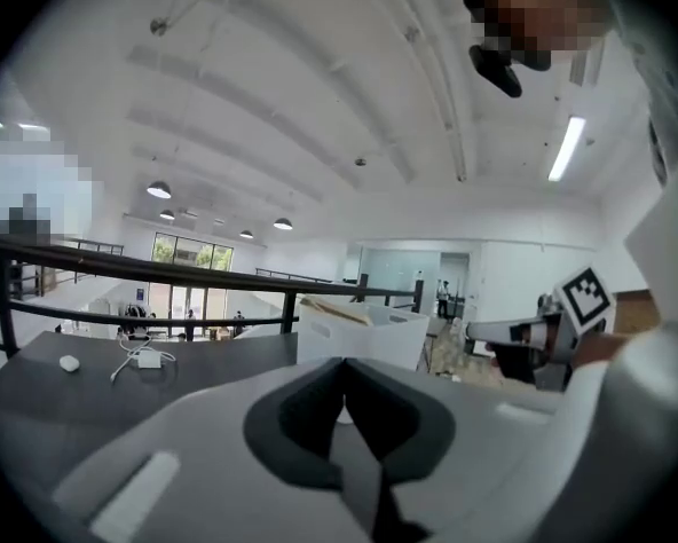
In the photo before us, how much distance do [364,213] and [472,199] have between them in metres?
2.636

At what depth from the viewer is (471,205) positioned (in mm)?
2932

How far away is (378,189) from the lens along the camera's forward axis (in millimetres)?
4362

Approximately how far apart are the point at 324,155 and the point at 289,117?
1136 mm

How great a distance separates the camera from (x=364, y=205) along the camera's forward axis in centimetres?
456.1

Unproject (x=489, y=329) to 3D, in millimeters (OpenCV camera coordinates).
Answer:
(196, 76, 176)

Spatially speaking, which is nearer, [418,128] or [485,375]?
[485,375]

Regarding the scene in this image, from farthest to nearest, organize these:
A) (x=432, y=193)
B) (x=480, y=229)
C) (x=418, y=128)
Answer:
1. (x=432, y=193)
2. (x=480, y=229)
3. (x=418, y=128)

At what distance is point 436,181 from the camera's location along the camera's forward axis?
3433 mm

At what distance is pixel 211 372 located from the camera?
0.390 m

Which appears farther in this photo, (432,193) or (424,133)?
(432,193)

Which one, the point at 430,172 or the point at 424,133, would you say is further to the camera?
the point at 430,172

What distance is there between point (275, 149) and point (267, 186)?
1535 mm

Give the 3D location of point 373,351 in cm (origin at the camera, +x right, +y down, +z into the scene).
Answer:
(6.8, 15.6, 31.6)

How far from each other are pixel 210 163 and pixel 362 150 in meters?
3.872

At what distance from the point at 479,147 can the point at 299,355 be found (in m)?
3.842

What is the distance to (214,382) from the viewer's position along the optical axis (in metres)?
0.356

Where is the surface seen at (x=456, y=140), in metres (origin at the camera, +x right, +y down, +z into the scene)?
(1.749, -1.969, 1.911)

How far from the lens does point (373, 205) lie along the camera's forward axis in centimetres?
438.7

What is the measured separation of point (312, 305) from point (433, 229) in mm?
3794

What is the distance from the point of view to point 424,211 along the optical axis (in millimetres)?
3558

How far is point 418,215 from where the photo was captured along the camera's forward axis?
11.924 feet

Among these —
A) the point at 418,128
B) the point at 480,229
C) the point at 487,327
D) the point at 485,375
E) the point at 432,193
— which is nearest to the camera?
the point at 487,327
